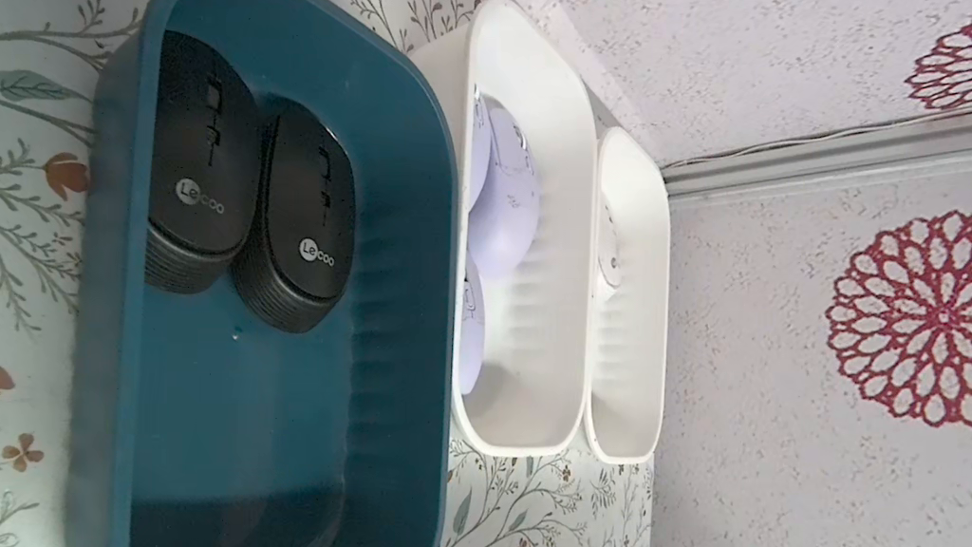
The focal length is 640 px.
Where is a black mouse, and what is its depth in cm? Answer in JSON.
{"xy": [207, 118], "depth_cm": 25.6}
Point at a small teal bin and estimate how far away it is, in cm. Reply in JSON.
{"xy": [257, 446], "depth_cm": 30.1}
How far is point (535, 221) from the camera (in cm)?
45.4
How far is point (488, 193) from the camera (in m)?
0.42
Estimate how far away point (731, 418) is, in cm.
77.8
